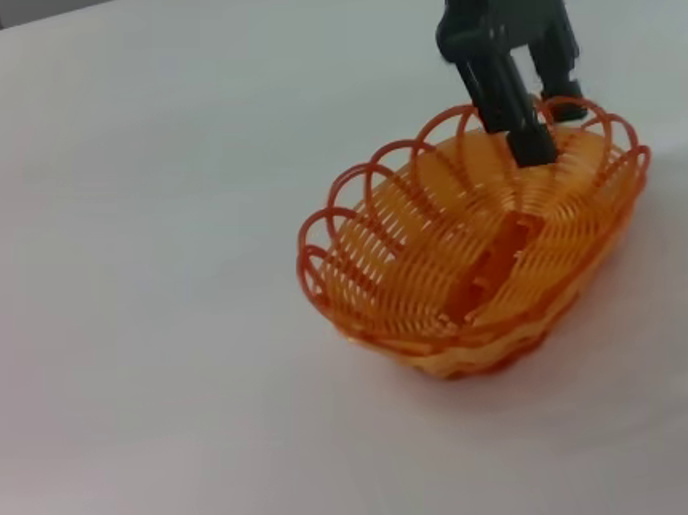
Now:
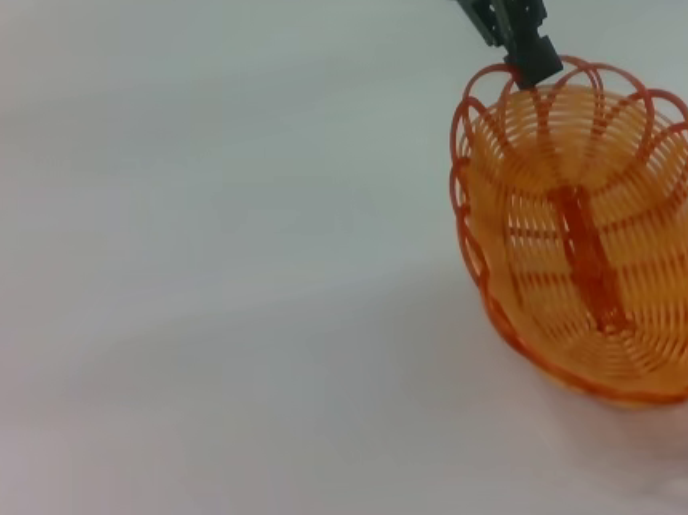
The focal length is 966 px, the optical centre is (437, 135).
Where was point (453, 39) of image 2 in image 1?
hidden
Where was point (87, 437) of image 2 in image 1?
[139, 470]
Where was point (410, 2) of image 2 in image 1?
out of view
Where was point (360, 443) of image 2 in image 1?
[420, 441]
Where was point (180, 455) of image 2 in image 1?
[236, 476]
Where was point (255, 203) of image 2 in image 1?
[280, 213]
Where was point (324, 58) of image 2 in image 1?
[331, 60]
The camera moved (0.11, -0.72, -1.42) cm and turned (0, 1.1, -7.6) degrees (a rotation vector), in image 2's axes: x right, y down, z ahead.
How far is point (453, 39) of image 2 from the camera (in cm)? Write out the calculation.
Match in image 1: hidden, so can't triangulate
Depth by eye ≈ 68.6 cm
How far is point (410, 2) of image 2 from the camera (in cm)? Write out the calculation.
Match in image 1: out of view, so can't triangulate
Depth by eye ≈ 75.0 cm
